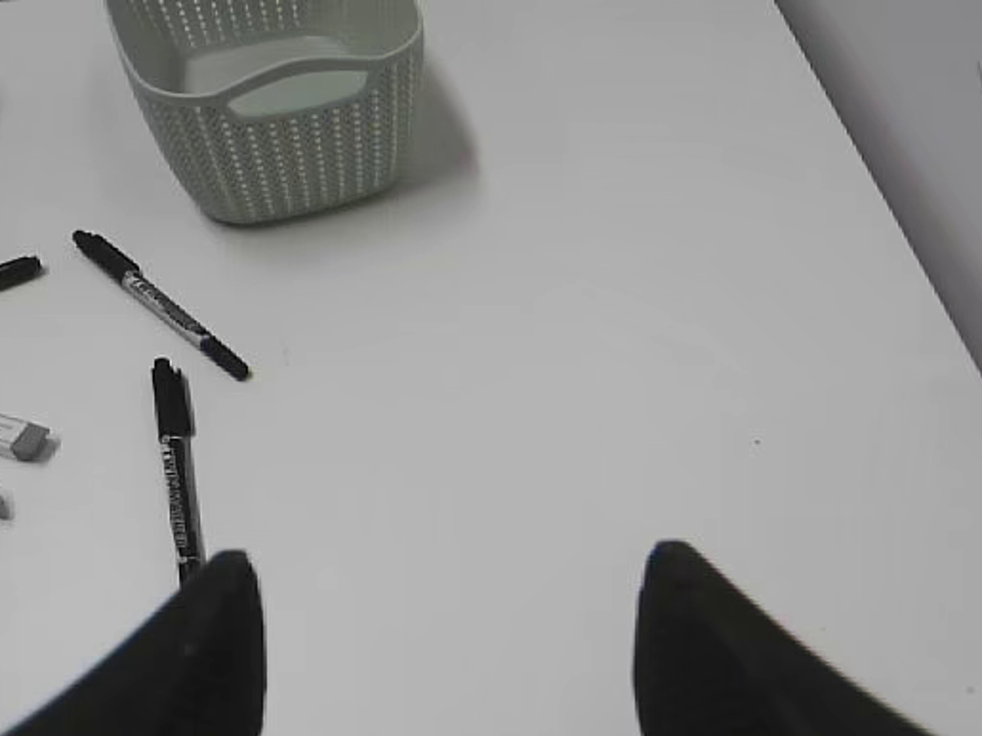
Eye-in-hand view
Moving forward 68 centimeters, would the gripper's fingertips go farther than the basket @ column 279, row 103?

yep

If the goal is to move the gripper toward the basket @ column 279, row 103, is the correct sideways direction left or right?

left

